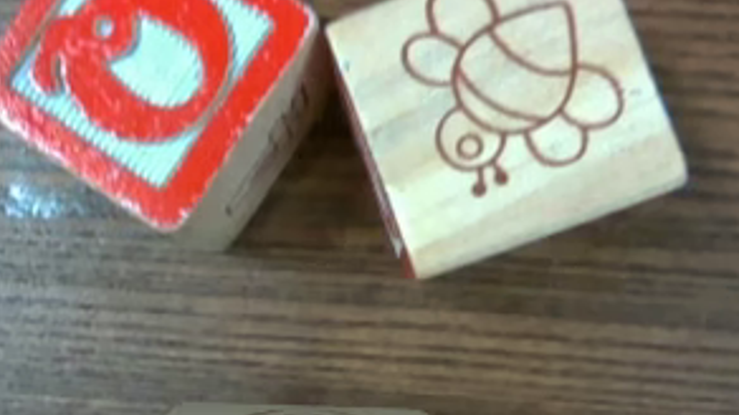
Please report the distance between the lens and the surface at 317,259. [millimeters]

118mm from the camera.

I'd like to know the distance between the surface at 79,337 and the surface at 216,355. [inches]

Straight line: 0.8in.

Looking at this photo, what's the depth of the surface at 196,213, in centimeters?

Depth: 9.1cm.

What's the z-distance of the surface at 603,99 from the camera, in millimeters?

89mm from the camera.

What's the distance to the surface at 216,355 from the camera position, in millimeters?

Somewhere near 117mm.

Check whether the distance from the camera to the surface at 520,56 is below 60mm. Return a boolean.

false

